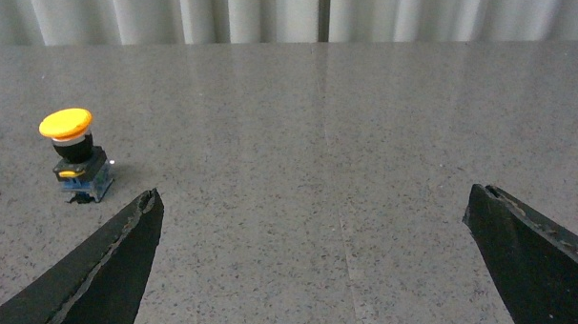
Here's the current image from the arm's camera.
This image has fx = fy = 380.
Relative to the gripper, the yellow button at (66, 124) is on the left.
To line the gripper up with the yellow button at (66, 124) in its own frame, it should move 6.9 inches to the left and 3.5 inches down.
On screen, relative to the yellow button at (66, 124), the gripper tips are lower.
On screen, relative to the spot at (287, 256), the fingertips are higher.
